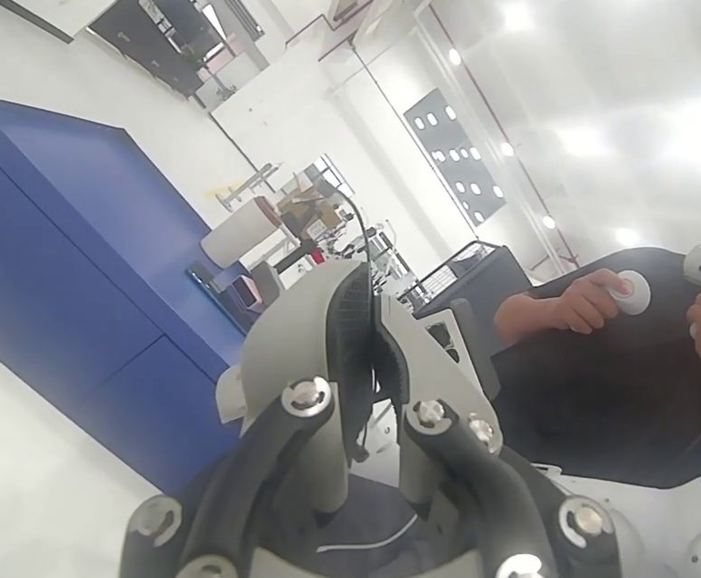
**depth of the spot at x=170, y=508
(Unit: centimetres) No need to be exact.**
About 8 centimetres

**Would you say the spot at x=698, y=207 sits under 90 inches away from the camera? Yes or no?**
No

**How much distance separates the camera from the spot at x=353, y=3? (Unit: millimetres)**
About 6769 millimetres

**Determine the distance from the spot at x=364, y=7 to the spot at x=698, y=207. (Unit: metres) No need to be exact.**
About 5.64 metres

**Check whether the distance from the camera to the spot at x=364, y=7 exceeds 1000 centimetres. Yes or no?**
No

